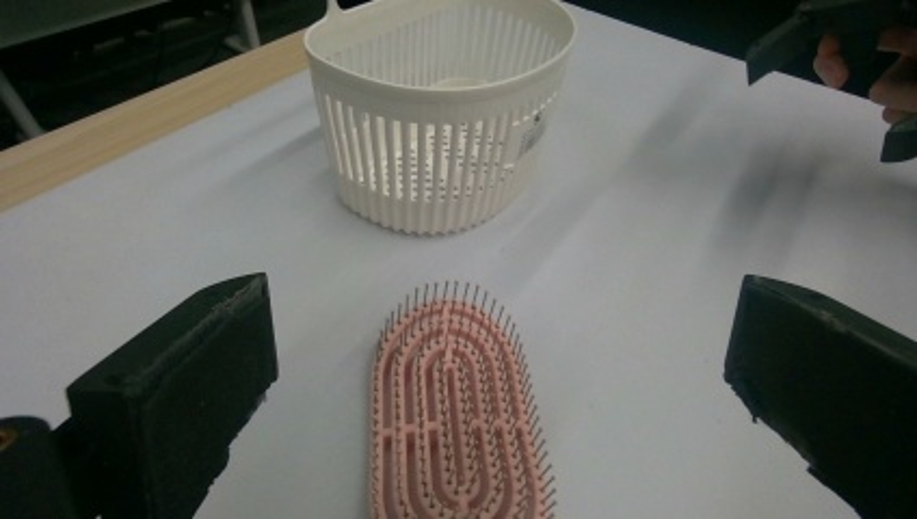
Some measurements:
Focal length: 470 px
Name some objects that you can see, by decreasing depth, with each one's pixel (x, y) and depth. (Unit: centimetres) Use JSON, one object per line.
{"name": "white plastic basket", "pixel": [435, 113], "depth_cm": 21.7}
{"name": "pink hair brush", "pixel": [455, 424], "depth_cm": 20.0}

